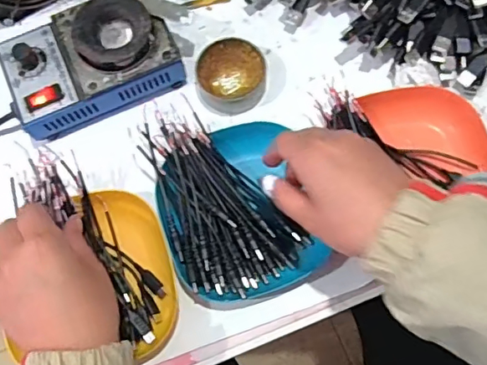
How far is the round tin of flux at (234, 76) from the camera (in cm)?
48.1
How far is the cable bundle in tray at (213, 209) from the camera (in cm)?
43.8
